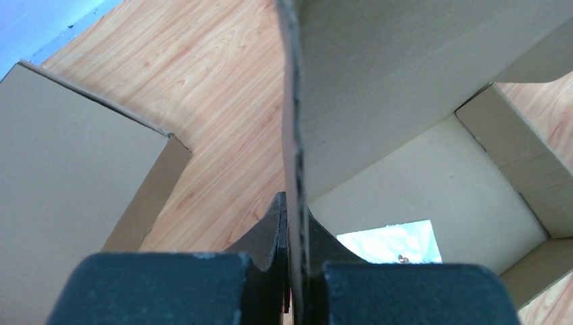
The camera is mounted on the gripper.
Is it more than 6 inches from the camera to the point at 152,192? yes
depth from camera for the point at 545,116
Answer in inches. roughly 14.4 inches
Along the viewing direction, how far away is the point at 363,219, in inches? roughly 12.8 inches
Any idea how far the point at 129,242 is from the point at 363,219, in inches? roughly 9.6 inches
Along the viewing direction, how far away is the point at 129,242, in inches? roughly 11.4 inches
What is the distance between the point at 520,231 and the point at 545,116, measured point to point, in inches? roughly 6.1 inches
